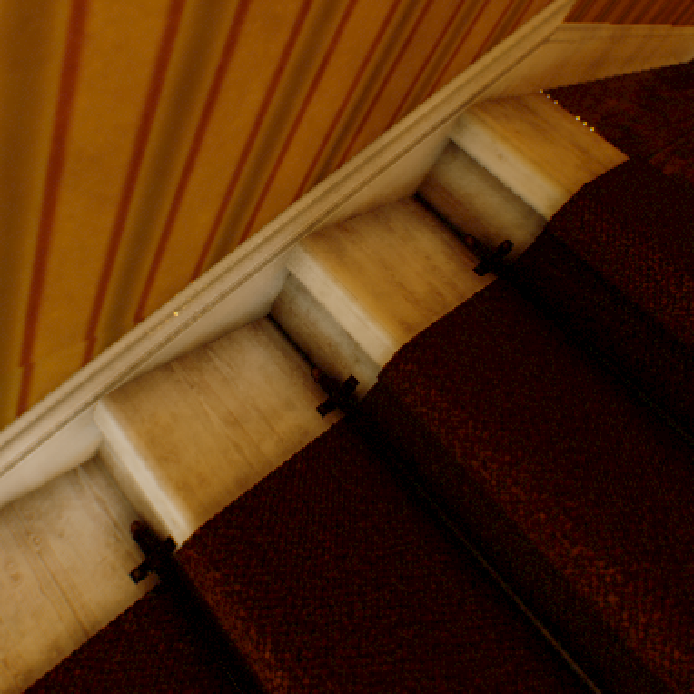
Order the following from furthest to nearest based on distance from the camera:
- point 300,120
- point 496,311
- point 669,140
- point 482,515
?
point 669,140 > point 496,311 > point 482,515 > point 300,120

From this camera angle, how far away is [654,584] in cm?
85

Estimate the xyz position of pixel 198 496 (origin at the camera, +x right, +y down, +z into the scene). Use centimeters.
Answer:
(-22, 22, 89)

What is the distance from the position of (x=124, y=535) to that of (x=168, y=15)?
0.87 m

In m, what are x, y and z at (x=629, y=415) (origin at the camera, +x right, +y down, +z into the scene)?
(0.48, 0.11, 1.07)

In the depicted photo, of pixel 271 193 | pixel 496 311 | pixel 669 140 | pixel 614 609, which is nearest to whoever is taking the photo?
pixel 271 193

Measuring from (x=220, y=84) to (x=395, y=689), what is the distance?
0.80 metres

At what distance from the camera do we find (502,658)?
96 cm

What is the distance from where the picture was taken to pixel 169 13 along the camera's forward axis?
44cm

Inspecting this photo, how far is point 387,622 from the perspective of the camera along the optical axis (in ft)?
2.97

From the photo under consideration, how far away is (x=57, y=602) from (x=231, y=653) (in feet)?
0.93

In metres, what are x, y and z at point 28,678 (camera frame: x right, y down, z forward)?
(-0.46, 0.46, 0.87)

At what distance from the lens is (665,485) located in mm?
997

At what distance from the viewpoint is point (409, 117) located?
3.04 ft

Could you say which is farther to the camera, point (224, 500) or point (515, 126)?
point (515, 126)

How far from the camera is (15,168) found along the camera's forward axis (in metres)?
0.45

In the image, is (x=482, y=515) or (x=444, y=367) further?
(x=482, y=515)

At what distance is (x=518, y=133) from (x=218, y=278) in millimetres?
632

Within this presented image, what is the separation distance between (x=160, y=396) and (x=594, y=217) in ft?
2.58

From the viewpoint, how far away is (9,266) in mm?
539

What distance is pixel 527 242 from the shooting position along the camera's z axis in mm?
1136

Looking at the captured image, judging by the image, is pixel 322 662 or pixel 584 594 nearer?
pixel 322 662

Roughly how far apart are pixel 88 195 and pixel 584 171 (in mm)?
913
